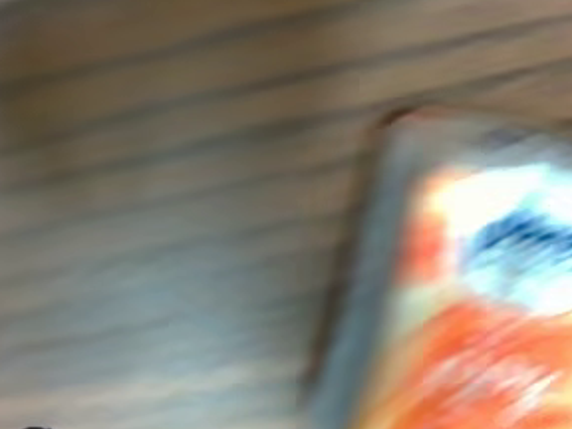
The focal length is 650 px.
Prompt: How far is the spot at (561, 259) from me, looking through this camera?
Response: 134 mm

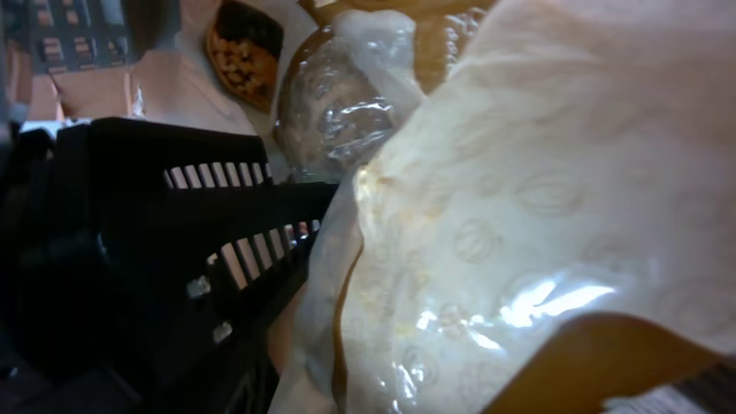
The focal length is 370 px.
Prompt: How far is the spot at (245, 194) from me, looking through this camera?
Response: 109 mm

